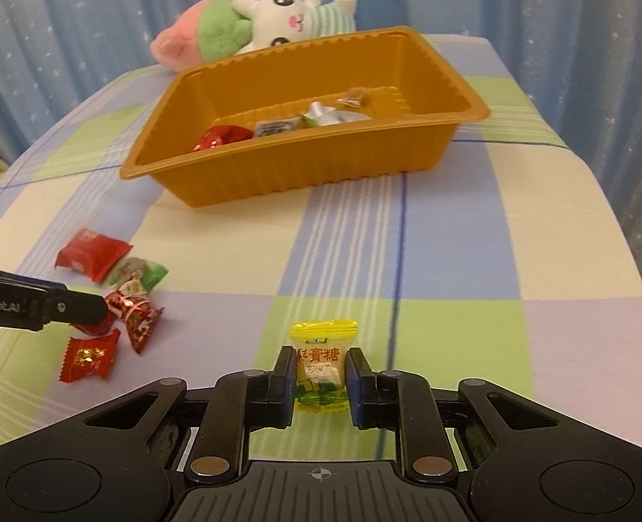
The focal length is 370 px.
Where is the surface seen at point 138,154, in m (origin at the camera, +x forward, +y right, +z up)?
(0.266, -0.142, 0.084)

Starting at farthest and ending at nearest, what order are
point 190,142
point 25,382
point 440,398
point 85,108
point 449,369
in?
point 85,108
point 190,142
point 25,382
point 449,369
point 440,398

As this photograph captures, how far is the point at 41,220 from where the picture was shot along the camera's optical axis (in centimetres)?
35.4

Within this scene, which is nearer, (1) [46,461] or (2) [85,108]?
(1) [46,461]

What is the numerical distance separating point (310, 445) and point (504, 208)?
208 mm

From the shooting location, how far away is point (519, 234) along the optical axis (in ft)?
0.78

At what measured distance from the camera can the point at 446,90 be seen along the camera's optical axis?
27.6cm

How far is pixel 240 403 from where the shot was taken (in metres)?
0.08

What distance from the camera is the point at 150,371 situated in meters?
0.21

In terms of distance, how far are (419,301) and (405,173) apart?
126 mm

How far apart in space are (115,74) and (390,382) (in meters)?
1.05

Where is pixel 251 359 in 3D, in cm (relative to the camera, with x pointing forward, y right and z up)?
(20.5, -3.9, -5.5)

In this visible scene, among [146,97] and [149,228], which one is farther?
[146,97]

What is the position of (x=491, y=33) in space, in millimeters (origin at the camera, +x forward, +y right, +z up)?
(609, 341, 458)

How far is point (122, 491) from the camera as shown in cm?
4.6

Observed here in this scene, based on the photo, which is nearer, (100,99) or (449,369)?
(449,369)

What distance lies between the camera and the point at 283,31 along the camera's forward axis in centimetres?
47.3

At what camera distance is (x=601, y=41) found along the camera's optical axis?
1.691 feet

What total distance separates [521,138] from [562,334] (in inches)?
8.38

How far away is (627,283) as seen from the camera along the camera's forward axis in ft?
0.63

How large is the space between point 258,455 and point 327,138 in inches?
7.83

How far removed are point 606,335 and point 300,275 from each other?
0.638 feet

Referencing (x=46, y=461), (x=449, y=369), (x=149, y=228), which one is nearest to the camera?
(x=46, y=461)
